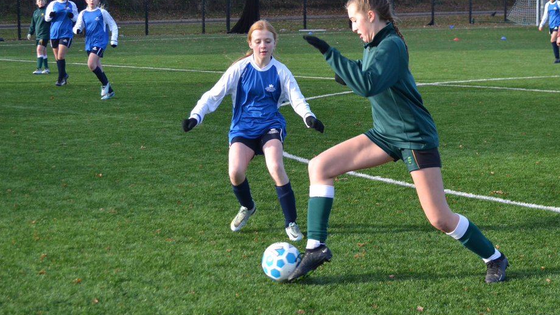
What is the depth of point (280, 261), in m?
4.762
